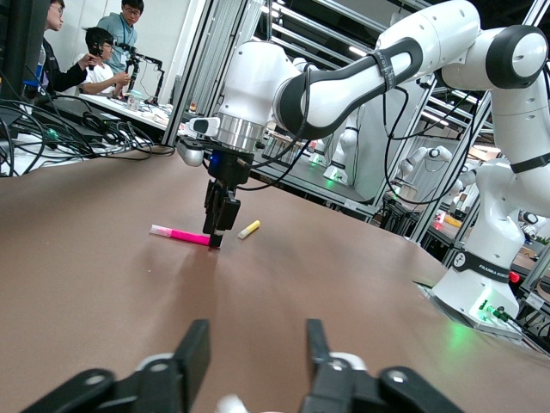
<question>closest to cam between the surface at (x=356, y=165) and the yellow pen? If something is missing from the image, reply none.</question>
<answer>the yellow pen</answer>
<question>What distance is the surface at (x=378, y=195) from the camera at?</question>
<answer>86.2 inches</answer>
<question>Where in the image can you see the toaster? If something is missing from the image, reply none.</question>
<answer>none</answer>
